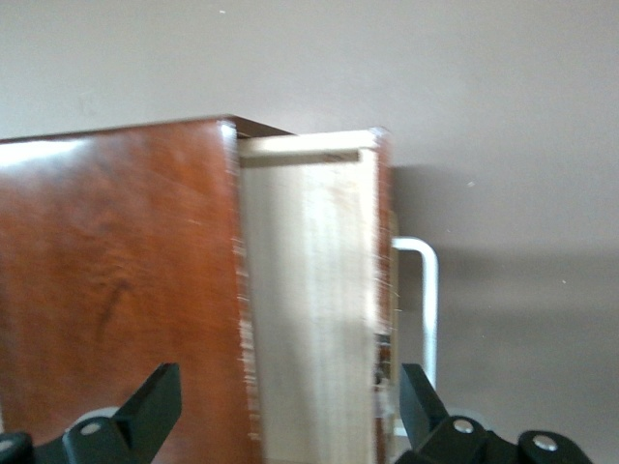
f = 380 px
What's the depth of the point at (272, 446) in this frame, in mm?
Measured from the camera, the point at (272, 446) is 322 millimetres away.
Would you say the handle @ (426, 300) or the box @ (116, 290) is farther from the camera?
Of the handle @ (426, 300) and the box @ (116, 290), the camera is farther from the handle.
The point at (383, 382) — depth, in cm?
The point at (383, 382) appears at a camera distance of 28 centimetres.
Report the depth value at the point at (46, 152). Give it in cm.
The camera sees the point at (46, 152) at a depth of 28 centimetres.
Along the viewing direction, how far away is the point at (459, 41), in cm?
The camera sees the point at (459, 41) at a depth of 38 centimetres.
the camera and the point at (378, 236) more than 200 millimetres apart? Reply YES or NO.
YES.
